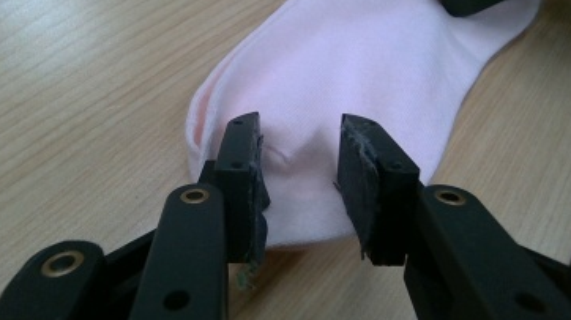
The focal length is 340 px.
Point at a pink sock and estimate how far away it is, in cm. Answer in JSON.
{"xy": [360, 51], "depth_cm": 13.4}
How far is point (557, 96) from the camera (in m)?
0.151
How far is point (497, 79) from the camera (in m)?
0.151
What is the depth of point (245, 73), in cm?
11.6
